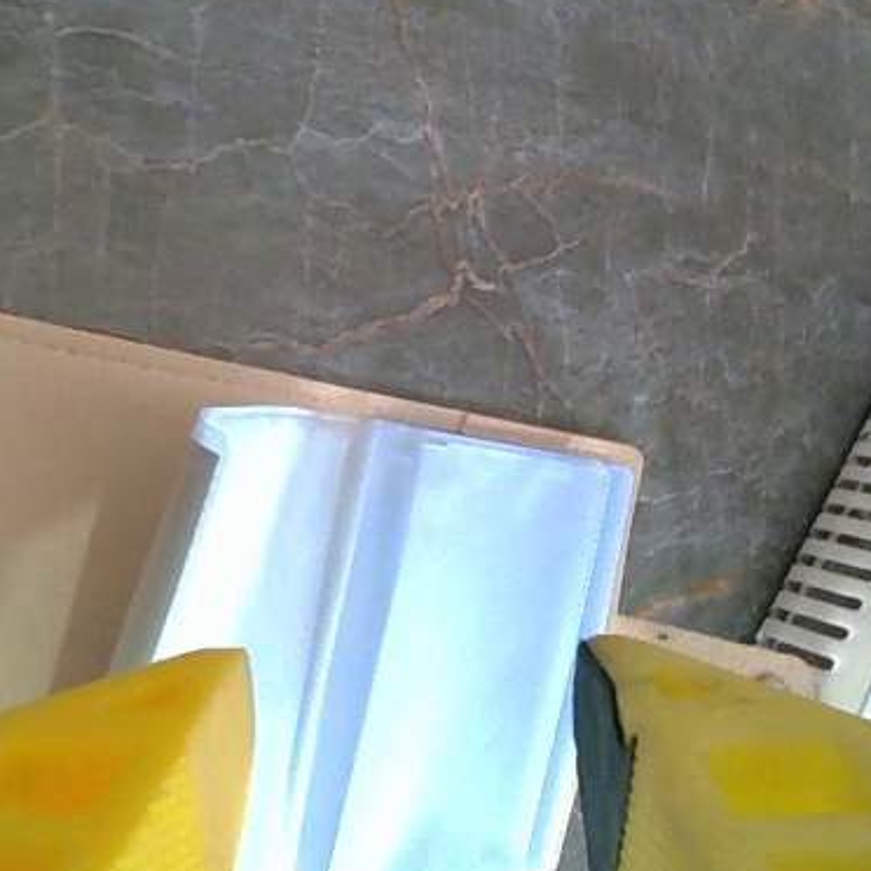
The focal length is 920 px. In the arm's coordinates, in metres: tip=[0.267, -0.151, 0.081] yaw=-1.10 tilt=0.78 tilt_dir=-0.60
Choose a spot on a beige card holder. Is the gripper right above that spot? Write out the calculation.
Beige card holder: pixel (43, 450)
Where the gripper would land: (126, 534)
Error right in the picture: about -0.013 m
Error up in the picture: about 0.016 m
Picture right, in the arm's axes = (cos(yaw), sin(yaw)) = (cos(-1.10), sin(-1.10)) = (0.454, -0.891)
Picture up, in the arm's axes = (-sin(yaw), cos(yaw)) = (0.891, 0.454)
Move = error right * picture right + error up * picture up = -0.013 * (0.454, -0.891) + 0.016 * (0.891, 0.454) = (0.008, 0.019) m
New position = tip + move = (0.267, -0.151) + (0.008, 0.019) = (0.275, -0.132) m
Length of the move = sqrt(0.008^2 + 0.019^2) = 0.021 m
Lined up (within 0.02 m)? 0.021 >= 0.02, so no
